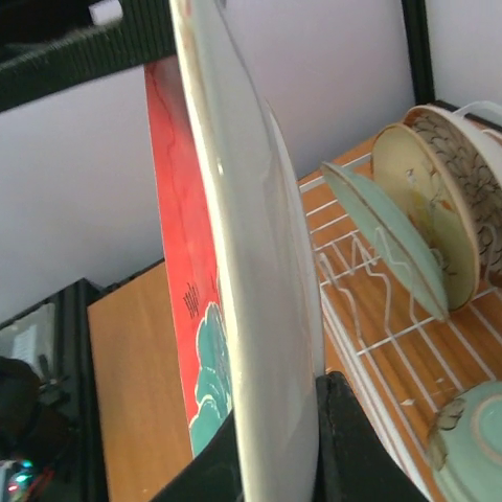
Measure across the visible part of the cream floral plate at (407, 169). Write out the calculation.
True size ≈ 17.3 cm
Opposite edges: (385, 130), (477, 288)
Apparent size = √((477 - 385)² + (288 - 130)²) = 183 px
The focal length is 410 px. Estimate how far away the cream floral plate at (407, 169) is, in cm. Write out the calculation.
Distance from the camera = focal length · true size / apparent size = 410 · 17.3 / 183 = 38.8 cm
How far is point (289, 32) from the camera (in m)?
0.65
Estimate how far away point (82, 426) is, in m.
0.50
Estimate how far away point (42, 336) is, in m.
0.66
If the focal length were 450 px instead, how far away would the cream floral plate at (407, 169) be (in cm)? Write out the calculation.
Distance from the camera = focal length · true size / apparent size = 450 · 17.3 / 183 = 42.5 cm
